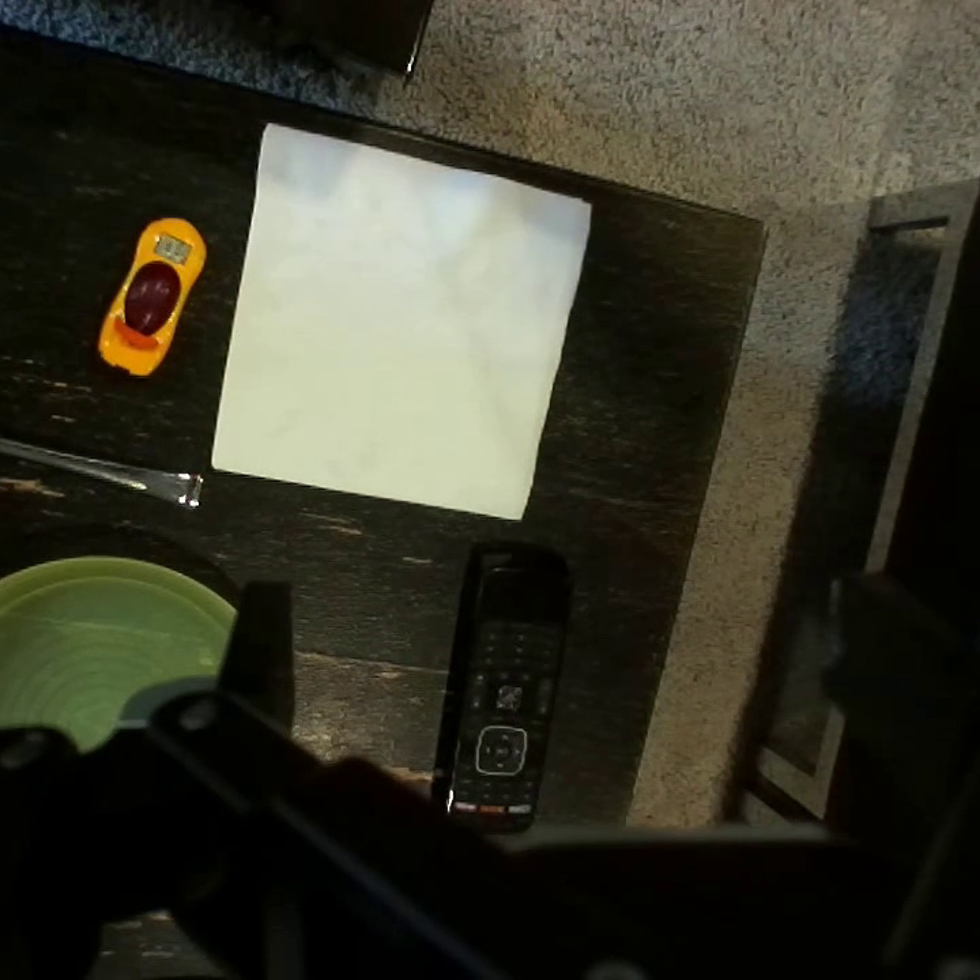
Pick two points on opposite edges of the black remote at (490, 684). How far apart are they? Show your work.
Actual size ~ 5.9 cm
Edges: (448, 678), (555, 695)
Size in the image = sqrt((555 - 448)**2 + (695 - 678)**2) = 108 px
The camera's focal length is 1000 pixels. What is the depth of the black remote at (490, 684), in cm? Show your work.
Depth = focal length * actual size / size in the image = 1000 * 5.9 / 108 = 54.6 cm
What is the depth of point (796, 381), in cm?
98.7
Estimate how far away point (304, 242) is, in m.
0.480
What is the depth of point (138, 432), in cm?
48.5
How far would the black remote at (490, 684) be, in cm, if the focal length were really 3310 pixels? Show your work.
Depth = focal length * actual size / size in the image = 3310 * 5.9 / 108 = 180.8 cm
